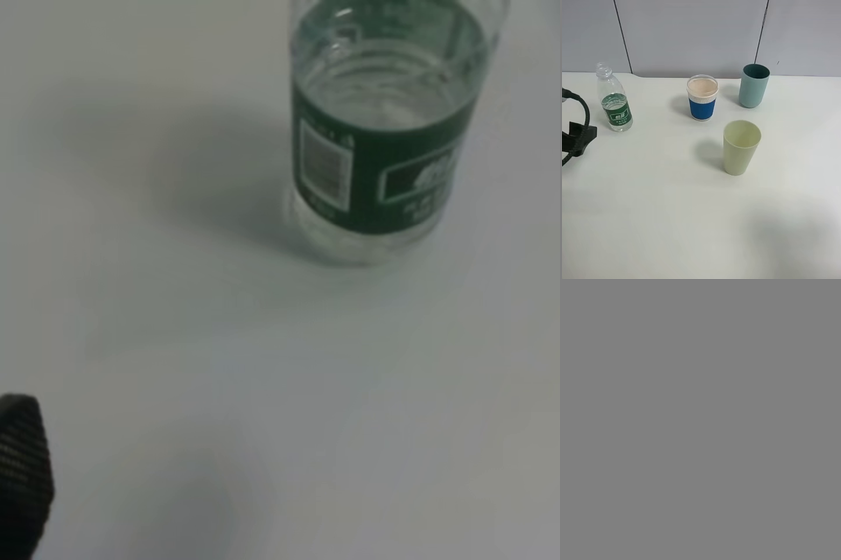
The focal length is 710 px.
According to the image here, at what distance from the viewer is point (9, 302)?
0.224 m

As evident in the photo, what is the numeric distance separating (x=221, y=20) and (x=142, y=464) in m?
0.196

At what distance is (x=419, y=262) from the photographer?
0.237 m

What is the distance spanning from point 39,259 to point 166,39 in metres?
0.118

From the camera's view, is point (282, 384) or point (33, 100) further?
point (33, 100)

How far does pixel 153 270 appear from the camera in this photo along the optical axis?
0.233 metres

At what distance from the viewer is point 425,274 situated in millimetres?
234

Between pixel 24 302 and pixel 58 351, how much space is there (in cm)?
2.2

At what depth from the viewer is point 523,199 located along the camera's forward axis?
253 mm

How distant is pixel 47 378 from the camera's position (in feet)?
0.689

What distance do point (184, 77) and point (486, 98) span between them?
4.75 inches

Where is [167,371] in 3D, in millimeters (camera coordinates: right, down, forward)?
(-34, 27, 212)

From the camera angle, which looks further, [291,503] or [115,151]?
[115,151]

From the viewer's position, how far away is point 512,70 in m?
0.292

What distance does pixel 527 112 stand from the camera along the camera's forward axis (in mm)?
278

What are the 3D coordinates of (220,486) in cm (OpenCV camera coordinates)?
(-1.6, 5.6, 19.2)

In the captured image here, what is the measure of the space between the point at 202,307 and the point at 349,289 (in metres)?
0.048

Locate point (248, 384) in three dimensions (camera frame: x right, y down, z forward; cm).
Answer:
(-0.9, 3.1, 21.0)

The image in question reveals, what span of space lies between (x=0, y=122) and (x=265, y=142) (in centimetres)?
10.0

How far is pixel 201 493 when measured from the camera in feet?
0.625

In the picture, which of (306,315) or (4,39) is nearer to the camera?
(306,315)
